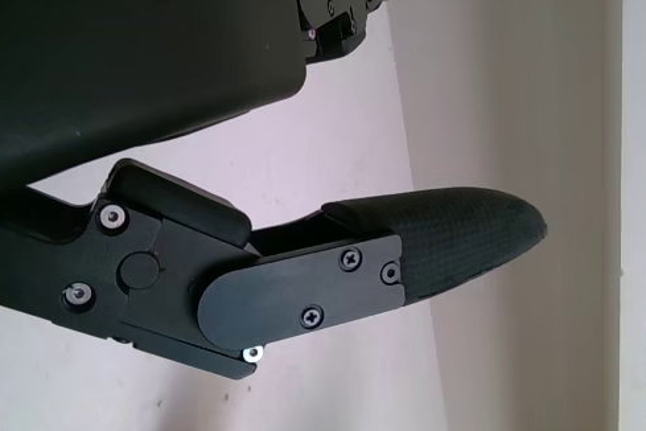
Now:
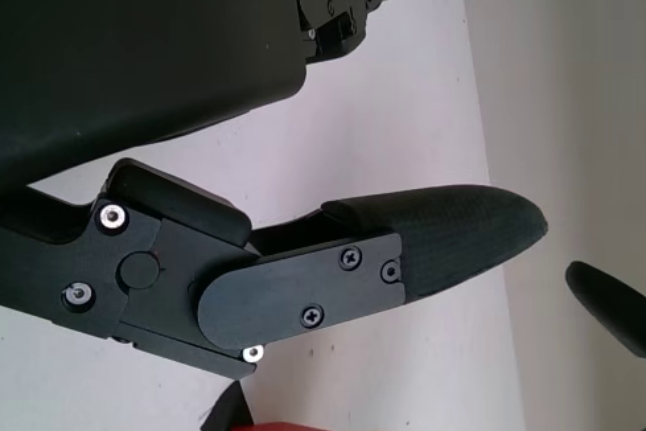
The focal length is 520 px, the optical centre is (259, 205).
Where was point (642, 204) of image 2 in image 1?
[553, 228]
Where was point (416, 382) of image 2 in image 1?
[338, 409]
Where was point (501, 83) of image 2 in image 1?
[427, 111]
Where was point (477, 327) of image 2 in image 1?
[402, 346]
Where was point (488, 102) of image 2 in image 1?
[415, 128]
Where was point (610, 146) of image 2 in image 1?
[526, 173]
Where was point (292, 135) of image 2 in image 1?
[208, 185]
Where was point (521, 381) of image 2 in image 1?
[446, 390]
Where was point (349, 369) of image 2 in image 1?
[267, 407]
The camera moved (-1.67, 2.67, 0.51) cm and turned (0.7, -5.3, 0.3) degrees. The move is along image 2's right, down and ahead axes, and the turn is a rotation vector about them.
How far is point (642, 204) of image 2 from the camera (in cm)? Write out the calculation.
Match in image 1: (553, 228)
Lens distortion: small
Corrected for the turn = (553, 228) rotated by (-0.7, 5.3, -0.3) degrees = (621, 234)
Parallax in y = 234 - 204 = 30 px
Pixels from centre = 234 - 205 = 29 px
Depth = (focal length * move down - pixels from centre * move ahead) / parallax = (520 * 2.67 - 29 * 0.51) / 30 = (1388.4 - 14.79) / 30 = 1373.61 / 30 = 45.8 cm
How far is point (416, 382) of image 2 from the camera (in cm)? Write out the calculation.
Match in image 1: (338, 409)
Lens distortion: small
Corrected for the turn = (338, 409) rotated by (-0.7, 5.3, -0.3) degrees = (390, 420)
Parallax in y = 420 - 382 = 38 px
Pixels from centre = 420 - 205 = 215 px
Depth = (focal length * move down - pixels from centre * move ahead) / parallax = (520 * 2.67 - 215 * 0.51) / 38 = (1388.4 - 109.65) / 38 = 1278.75 / 38 = 33.7 cm
